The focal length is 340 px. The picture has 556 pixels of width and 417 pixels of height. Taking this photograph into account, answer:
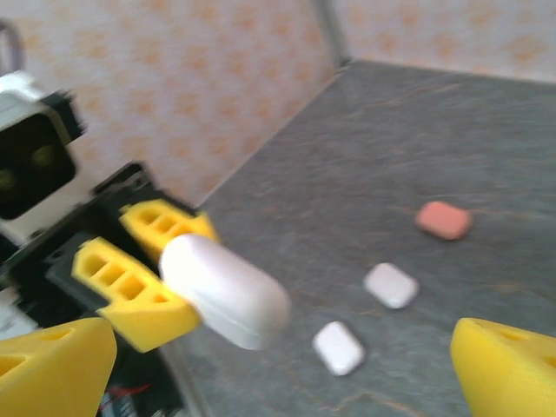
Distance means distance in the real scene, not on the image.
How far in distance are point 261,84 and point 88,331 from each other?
0.80 meters

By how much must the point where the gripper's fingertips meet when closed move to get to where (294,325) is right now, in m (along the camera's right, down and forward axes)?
(0.017, 0.130, 0.374)

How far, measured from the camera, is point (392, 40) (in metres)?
0.74

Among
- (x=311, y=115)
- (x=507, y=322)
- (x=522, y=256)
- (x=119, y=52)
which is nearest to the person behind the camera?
(x=507, y=322)

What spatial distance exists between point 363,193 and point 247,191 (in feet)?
0.82

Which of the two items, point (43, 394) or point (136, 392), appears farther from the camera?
point (136, 392)

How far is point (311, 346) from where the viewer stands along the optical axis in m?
0.44

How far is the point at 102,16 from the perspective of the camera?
583 mm

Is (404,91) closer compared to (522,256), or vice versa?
(522,256)

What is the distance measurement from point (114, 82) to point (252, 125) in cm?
32.1

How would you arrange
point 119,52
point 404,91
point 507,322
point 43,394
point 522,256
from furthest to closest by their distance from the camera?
point 404,91
point 119,52
point 522,256
point 507,322
point 43,394

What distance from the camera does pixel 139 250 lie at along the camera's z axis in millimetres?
191

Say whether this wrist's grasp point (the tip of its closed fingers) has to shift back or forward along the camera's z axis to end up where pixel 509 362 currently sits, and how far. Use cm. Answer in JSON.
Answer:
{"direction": "back", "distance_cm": 2.3}

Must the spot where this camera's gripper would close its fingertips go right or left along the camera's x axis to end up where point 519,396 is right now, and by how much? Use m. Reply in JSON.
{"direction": "right", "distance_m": 0.048}

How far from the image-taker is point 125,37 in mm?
614

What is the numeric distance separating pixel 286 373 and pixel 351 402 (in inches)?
3.54

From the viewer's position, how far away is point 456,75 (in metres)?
0.64

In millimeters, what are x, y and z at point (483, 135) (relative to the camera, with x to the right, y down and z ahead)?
(314, -108, 524)

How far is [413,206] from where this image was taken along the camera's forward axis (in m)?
0.50

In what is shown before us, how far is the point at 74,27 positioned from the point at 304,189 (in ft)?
1.57

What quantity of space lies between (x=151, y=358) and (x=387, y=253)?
1.243 ft

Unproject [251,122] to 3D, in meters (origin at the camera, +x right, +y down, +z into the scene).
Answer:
(-0.074, -0.203, 0.835)

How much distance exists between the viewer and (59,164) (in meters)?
0.16

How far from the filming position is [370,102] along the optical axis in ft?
2.31

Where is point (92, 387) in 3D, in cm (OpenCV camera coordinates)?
(-4.7, 4.6, 8.4)

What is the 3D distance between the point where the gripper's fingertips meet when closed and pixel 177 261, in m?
0.07

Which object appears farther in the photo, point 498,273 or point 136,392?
point 136,392
